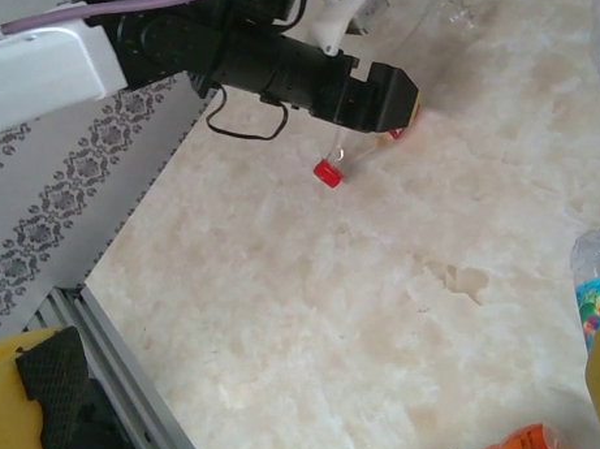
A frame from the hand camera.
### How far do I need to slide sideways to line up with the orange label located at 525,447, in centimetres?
11.5 centimetres right.

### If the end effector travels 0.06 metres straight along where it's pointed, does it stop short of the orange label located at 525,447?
Yes.

